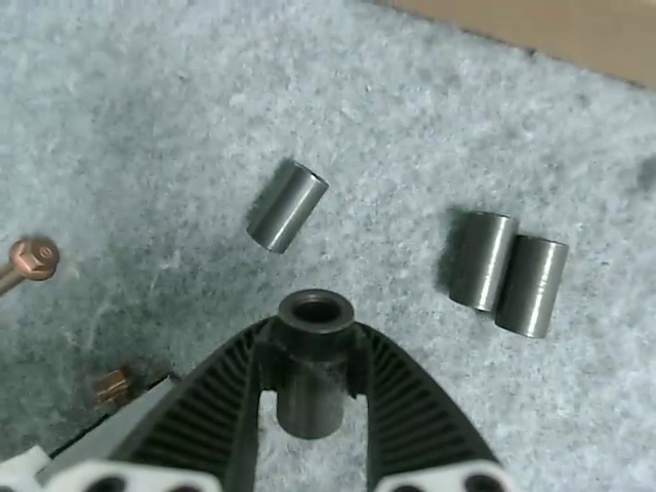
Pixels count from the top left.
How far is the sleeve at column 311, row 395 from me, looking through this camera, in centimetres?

11.1 centimetres.

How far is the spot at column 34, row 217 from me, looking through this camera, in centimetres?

21.9 centimetres.

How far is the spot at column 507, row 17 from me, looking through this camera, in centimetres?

15.3 centimetres.

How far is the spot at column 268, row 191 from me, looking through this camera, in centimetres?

19.3 centimetres.

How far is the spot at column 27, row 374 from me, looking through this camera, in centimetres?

22.1 centimetres.

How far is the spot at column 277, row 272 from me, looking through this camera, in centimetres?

19.4 centimetres.

